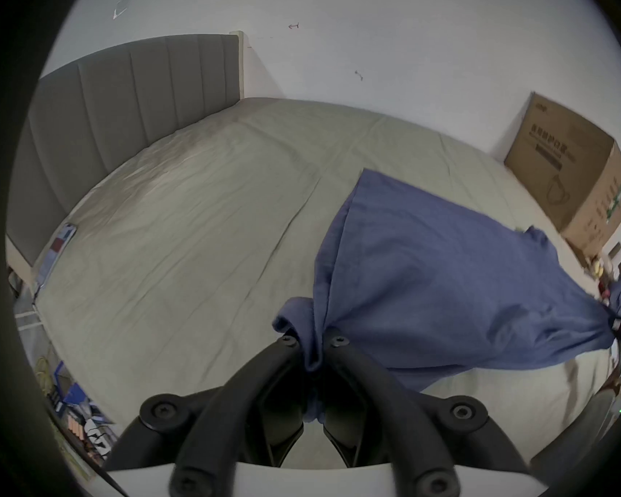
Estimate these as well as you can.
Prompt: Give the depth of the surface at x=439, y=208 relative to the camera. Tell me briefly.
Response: It's about 30.5cm away.

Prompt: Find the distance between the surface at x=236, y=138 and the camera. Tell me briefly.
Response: It's about 46.2cm away.

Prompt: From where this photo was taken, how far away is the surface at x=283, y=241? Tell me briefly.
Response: The depth is 25.9cm.

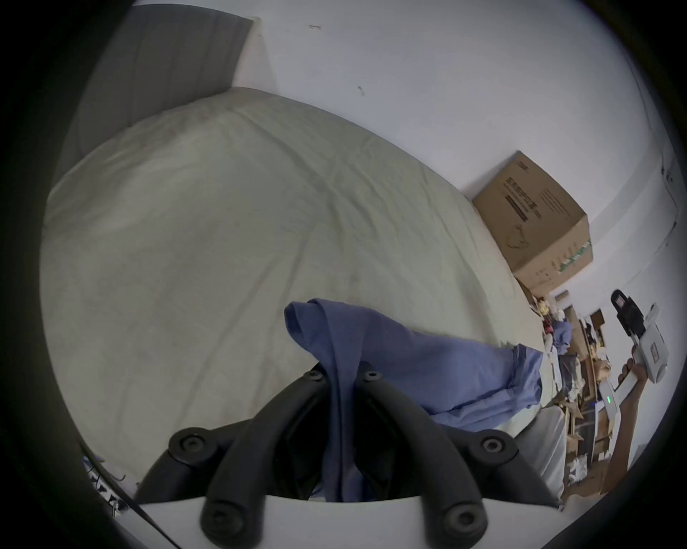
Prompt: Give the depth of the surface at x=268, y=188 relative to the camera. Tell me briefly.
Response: It's about 28.0cm away.

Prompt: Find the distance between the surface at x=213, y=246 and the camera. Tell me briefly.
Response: It's about 19.5cm away.

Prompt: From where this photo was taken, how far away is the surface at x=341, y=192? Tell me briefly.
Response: The depth is 36.3cm.

